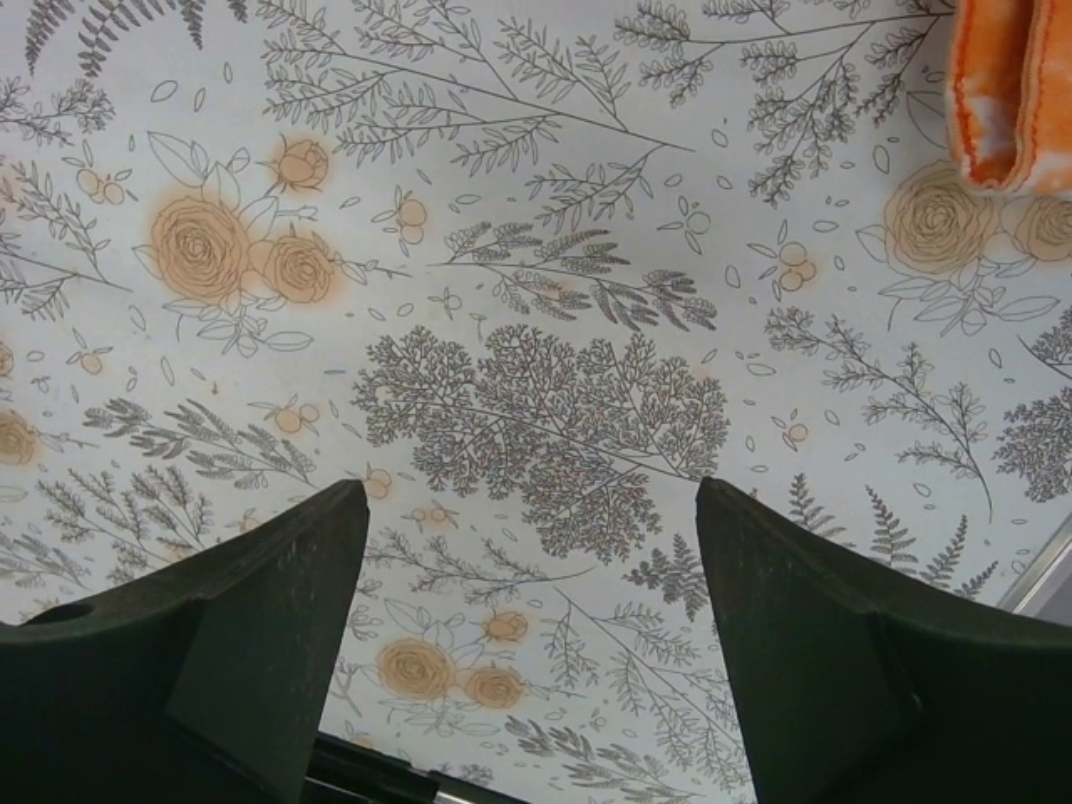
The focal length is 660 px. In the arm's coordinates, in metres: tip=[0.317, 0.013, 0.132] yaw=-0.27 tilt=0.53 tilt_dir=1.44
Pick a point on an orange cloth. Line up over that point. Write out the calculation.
Orange cloth: pixel (1010, 76)
Where the gripper would land: (560, 353)
Offset right in the picture ≈ 0.126 m
Offset up in the picture ≈ 0.094 m
Picture right, in the arm's axes = (cos(yaw), sin(yaw)) = (cos(-0.27), sin(-0.27)) = (0.964, -0.267)
Picture up, in the arm's axes = (-sin(yaw), cos(yaw)) = (0.267, 0.964)
Move = offset right × picture right + offset up × picture up = 0.126 × (0.964, -0.267) + 0.094 × (0.267, 0.964) = (0.147, 0.057) m
Target = tip + move = (0.317, 0.013) + (0.147, 0.057) = (0.464, 0.070) m
Length of the move = √(0.147² + 0.057²) = 0.158 m
Lined up to begin with (within 0.02 m)? 0.158 ≥ 0.02, so no
